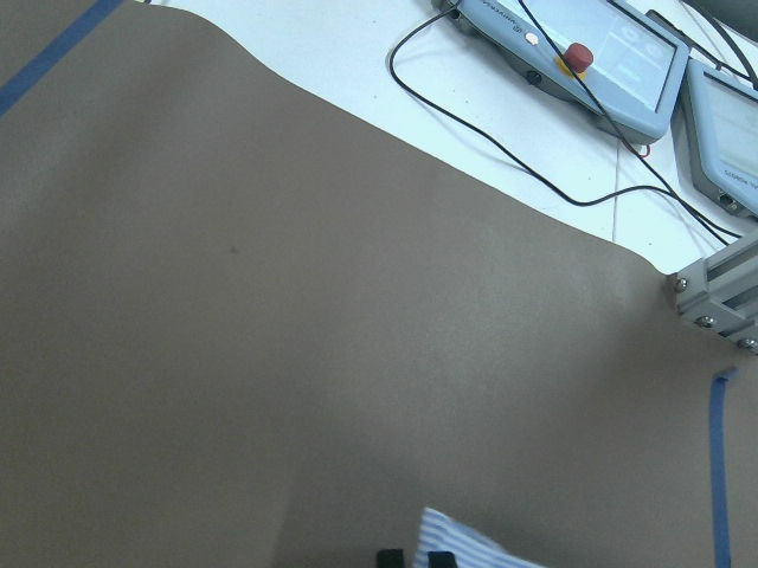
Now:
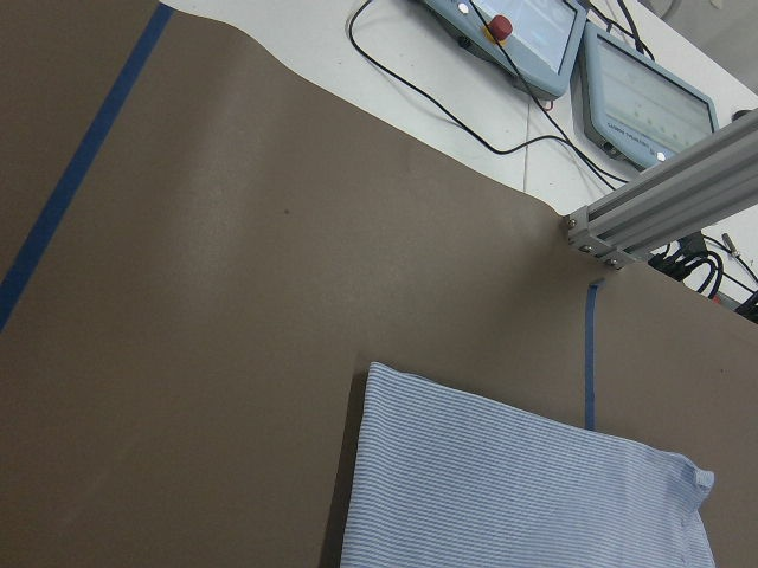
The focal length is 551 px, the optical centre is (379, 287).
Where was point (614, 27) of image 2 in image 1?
[724, 70]
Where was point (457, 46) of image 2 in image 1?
[526, 83]
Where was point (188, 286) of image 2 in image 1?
[51, 352]
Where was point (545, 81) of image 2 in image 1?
[638, 119]
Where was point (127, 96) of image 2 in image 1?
[31, 92]
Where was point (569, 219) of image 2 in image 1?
[676, 279]
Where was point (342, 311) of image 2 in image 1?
[305, 402]
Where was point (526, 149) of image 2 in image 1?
[615, 201]
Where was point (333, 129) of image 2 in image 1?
[327, 147]
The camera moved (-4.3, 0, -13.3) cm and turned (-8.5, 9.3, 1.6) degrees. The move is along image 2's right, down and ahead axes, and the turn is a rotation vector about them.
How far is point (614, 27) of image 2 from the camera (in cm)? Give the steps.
Same point in image 1: (724, 70)
Lens distortion: small
With the camera's turn undone = (724, 70) rotated by (8.5, -9.3, -1.6) degrees = (622, -16)
Parallax in y = -16 - 27 = -43 px
Pixels from centre = -16 - 287 = -303 px
Depth = (focal length * move down - pixels from centre * move ahead) / parallax = (551 * 0 - (-303) * (-13.3)) / (-43) = (0 - 4029.9) / (-43) = -4029.9 / (-43) = 93.7 cm
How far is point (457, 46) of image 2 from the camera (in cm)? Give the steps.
Same point in image 1: (526, 83)
Lens distortion: small
With the camera's turn undone = (526, 83) rotated by (8.5, -9.3, -1.6) degrees = (433, -11)
Parallax in y = -11 - 46 = -57 px
Pixels from centre = -11 - 287 = -298 px
Depth = (focal length * move down - pixels from centre * move ahead) / parallax = (551 * 0 - (-298) * (-13.3)) / (-57) = (0 - 3963.4) / (-57) = -3963.4 / (-57) = 69.5 cm
